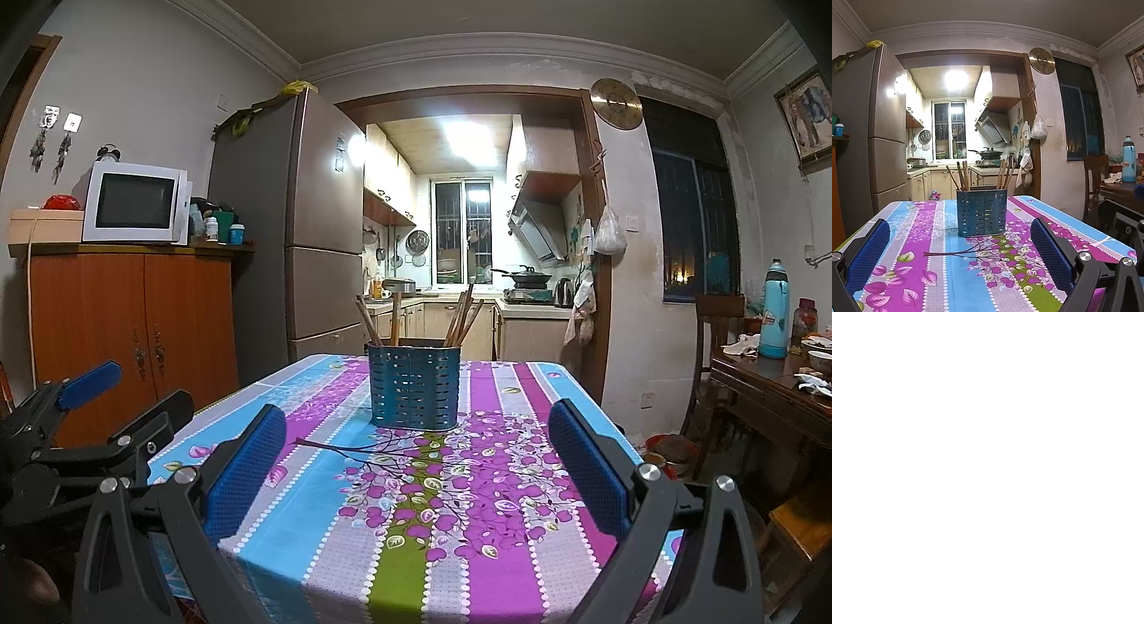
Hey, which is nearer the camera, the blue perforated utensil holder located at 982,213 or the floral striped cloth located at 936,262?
the floral striped cloth
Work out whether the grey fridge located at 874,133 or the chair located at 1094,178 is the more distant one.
the chair
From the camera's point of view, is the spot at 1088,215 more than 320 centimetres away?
no
